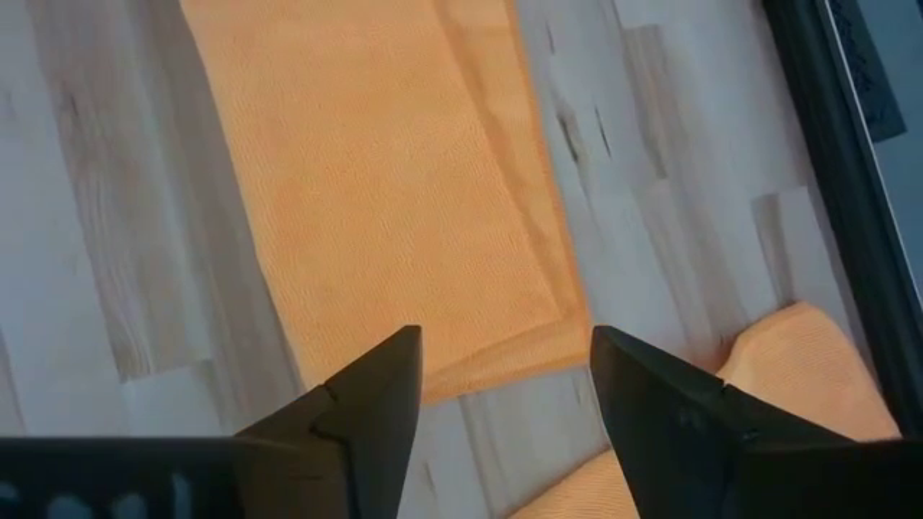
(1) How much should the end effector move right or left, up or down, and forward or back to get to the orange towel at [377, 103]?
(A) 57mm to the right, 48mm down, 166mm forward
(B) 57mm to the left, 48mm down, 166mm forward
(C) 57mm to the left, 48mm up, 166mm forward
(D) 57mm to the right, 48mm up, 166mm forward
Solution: C
